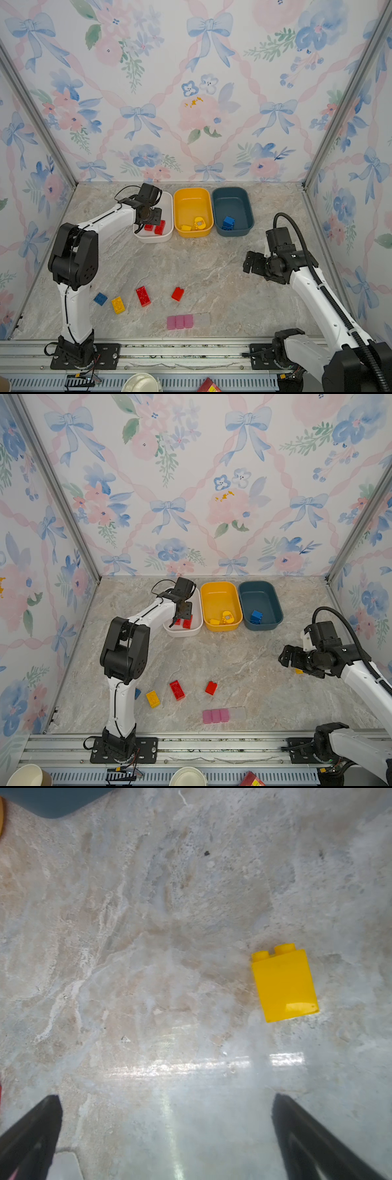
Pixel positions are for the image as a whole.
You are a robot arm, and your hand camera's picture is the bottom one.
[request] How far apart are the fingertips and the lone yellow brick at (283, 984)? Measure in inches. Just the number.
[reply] 3.9
